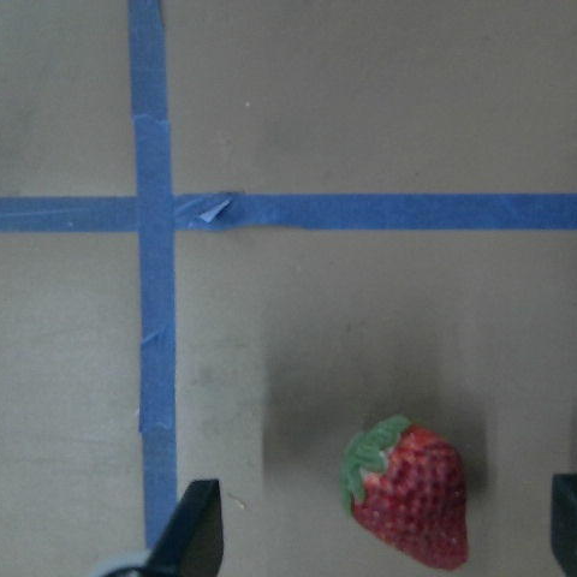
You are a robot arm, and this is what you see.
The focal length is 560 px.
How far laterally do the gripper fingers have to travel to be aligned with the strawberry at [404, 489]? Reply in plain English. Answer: The off-center distance of the strawberry at [404, 489] from the gripper centerline is 3 millimeters right.
